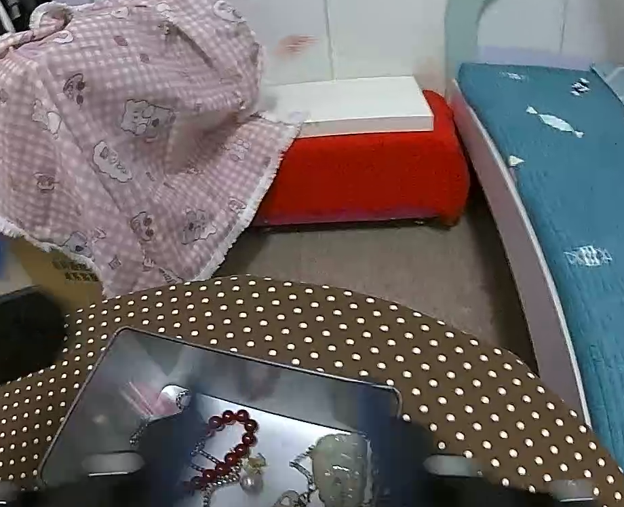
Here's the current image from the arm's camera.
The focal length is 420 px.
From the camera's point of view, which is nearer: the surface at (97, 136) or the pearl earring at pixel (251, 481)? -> the pearl earring at pixel (251, 481)
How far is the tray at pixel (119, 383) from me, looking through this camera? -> 18.8 cm
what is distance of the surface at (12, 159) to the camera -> 63.8 cm
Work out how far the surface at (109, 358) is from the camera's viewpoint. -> 18.7 cm
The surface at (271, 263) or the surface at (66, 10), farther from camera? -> the surface at (271, 263)
